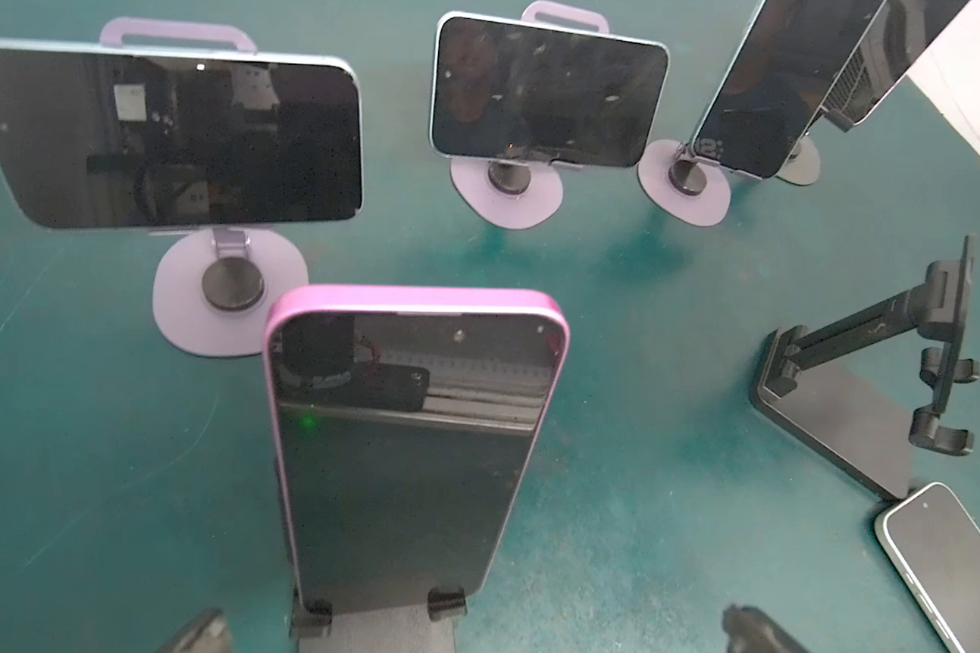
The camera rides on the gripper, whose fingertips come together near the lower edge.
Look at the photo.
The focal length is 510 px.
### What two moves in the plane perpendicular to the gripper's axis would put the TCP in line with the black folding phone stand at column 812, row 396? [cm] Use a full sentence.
The gripper should go 23.8 centimeters to the right and 9.9 centimeters down.

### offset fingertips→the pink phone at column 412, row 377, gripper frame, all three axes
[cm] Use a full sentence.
It needs 1.4 centimeters to the left, 2.7 centimeters up and 4.7 centimeters forward.

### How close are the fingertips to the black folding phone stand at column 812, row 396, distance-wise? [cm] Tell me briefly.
Around 35.3 centimeters, I'd say.

